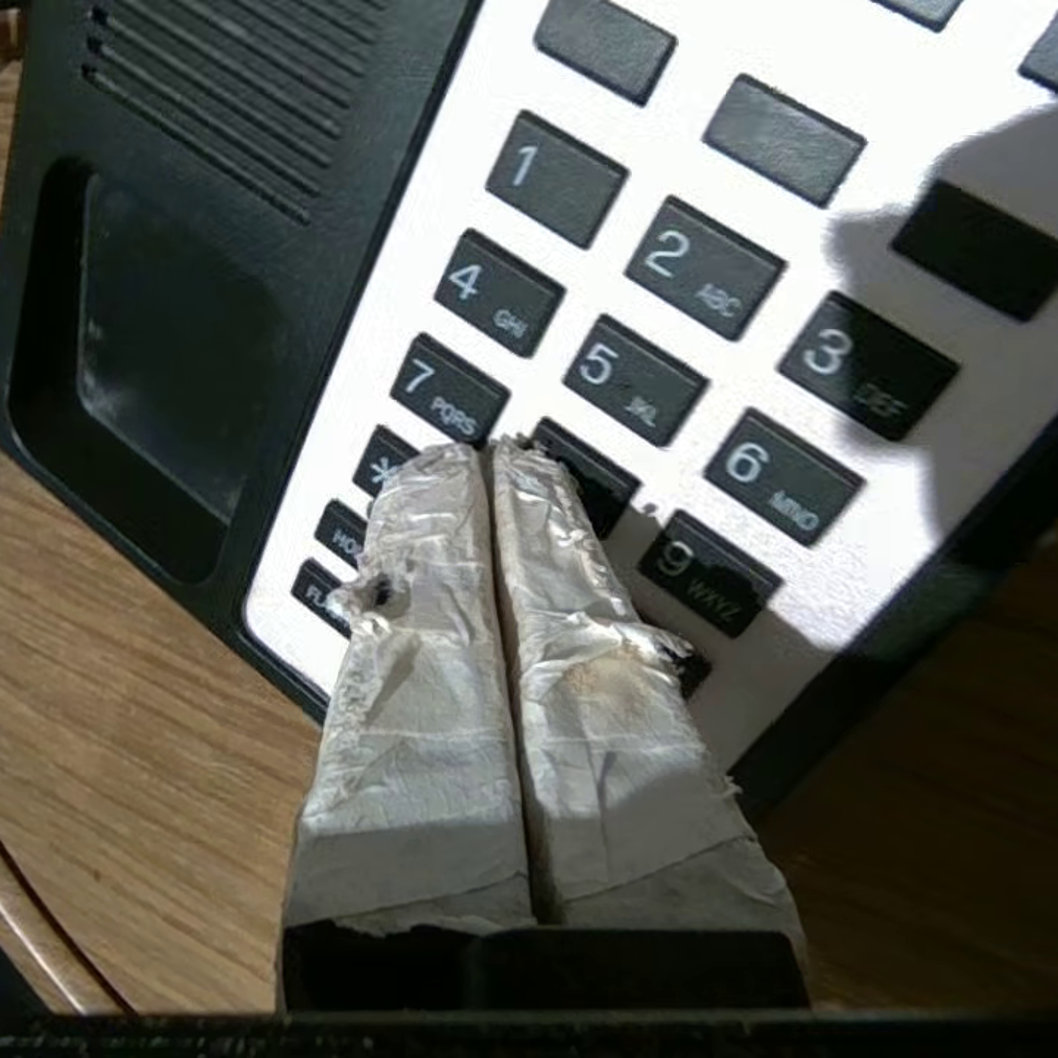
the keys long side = 15 millimeters
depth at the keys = 111 millimeters
